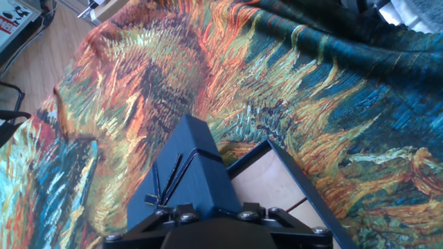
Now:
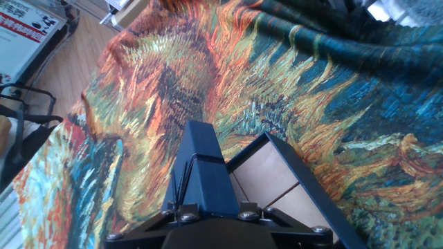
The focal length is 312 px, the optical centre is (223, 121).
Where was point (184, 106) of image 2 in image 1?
[170, 107]
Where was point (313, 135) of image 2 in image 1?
[316, 145]
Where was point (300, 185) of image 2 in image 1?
[306, 200]
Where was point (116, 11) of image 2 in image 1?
[96, 5]
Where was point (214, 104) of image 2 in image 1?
[205, 106]
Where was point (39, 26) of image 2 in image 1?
[11, 16]
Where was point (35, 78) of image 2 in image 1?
[3, 71]
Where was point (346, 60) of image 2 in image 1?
[355, 64]
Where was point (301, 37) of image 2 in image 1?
[305, 38]
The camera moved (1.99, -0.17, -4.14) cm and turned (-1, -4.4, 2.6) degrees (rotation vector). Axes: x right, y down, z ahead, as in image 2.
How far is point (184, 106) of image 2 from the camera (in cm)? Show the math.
Same point in image 1: (170, 107)
Lens distortion: small
Corrected for the turn = (170, 107) rotated by (1, 4.4, -2.6) degrees = (194, 104)
Shift in x = 194 − 184 = 10 px
Pixels from centre = 194 − 223 = -29 px
Depth = (focal length × move right − pixels from centre × move ahead) / shift = (312 × 1.99 − (-29) × (-4.14)) / 10 = (620.88 − 120.06) / 10 = 500.82 / 10 = 50.1 cm
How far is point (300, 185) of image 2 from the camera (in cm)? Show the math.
Same point in image 1: (306, 200)
Lens distortion: small
Corrected for the turn = (306, 200) rotated by (1, 4.4, -2.6) degrees = (335, 192)
Shift in x = 335 − 300 = 35 px
Pixels from centre = 335 − 223 = 112 px
Depth = (focal length × move right − pixels from centre × move ahead) / shift = (312 × 1.99 − 112 × (-4.14)) / 35 = (620.88 − (-463.68)) / 35 = 1084.56 / 35 = 31.0 cm
